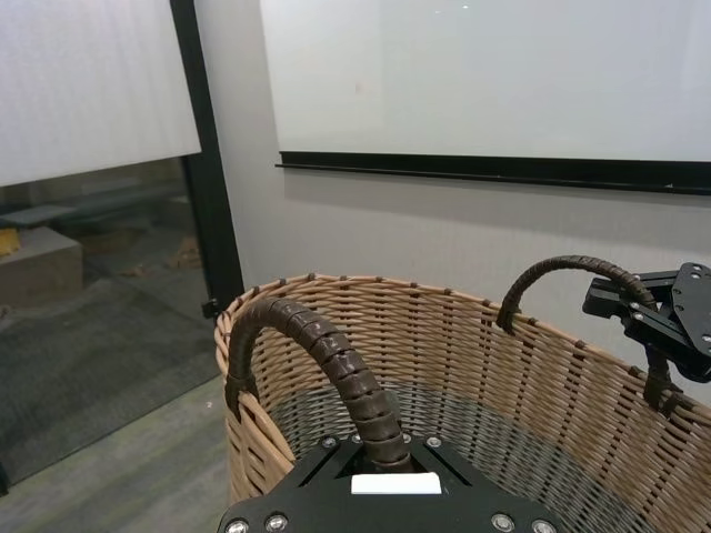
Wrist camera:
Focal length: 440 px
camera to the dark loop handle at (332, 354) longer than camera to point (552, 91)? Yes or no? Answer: No
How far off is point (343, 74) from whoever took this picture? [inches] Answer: Looks like 38.1in.
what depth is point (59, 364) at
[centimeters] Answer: 123.0cm or so.
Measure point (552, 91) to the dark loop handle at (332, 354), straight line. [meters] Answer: roughly 0.723m
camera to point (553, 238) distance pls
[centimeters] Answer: I'd say 78.2cm.
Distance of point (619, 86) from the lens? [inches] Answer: About 25.0in.
